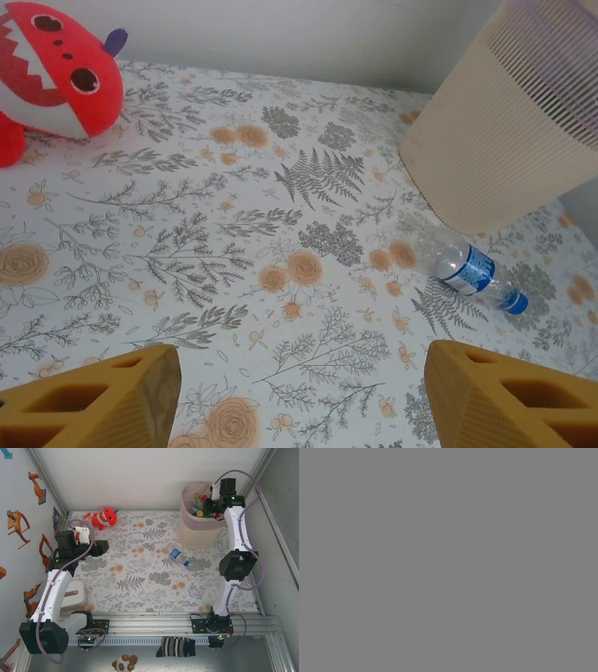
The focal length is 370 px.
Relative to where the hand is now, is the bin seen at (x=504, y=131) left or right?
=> right
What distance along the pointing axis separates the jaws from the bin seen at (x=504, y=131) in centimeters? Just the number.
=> 36.6
